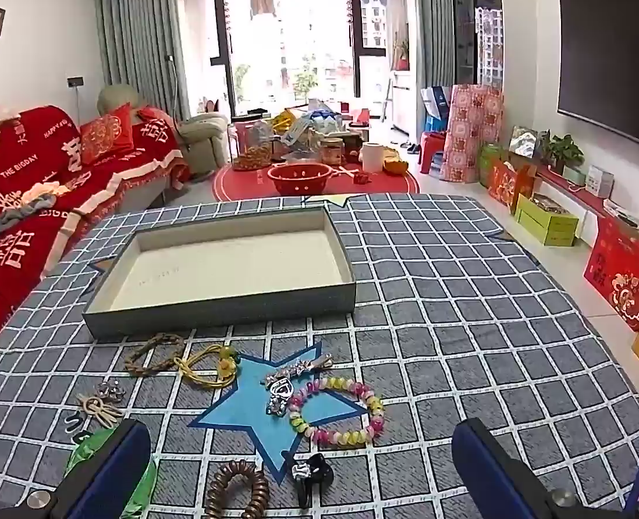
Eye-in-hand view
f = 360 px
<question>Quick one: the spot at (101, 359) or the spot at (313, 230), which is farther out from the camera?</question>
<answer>The spot at (313, 230).</answer>
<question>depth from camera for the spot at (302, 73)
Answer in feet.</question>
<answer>14.3 feet.</answer>
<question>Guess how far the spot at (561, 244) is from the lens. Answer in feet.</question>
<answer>5.7 feet.</answer>
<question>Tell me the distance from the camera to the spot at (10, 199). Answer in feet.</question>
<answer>4.1 feet.</answer>
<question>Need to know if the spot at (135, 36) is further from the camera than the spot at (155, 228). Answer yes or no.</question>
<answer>Yes.</answer>
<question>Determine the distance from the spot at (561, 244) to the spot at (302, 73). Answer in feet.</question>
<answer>12.7 feet.</answer>
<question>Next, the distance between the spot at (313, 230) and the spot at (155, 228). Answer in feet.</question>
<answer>0.8 feet.</answer>
